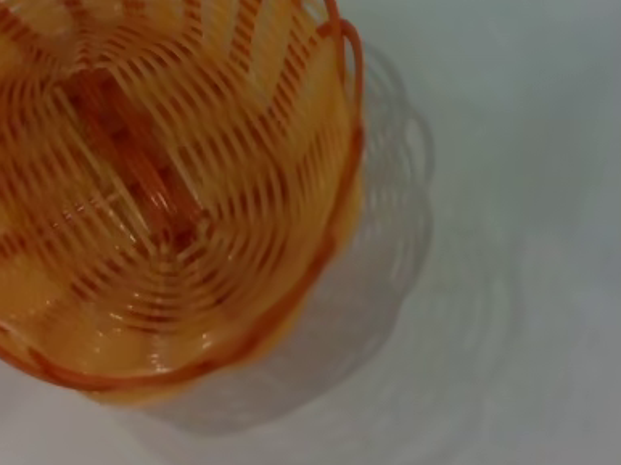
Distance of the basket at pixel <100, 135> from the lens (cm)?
29.1 centimetres
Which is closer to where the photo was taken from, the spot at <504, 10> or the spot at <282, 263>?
the spot at <282, 263>
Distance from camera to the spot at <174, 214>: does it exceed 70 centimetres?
no
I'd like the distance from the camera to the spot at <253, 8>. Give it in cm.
29.0 centimetres
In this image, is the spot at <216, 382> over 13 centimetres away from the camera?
yes
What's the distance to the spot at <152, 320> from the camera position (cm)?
26.0 centimetres
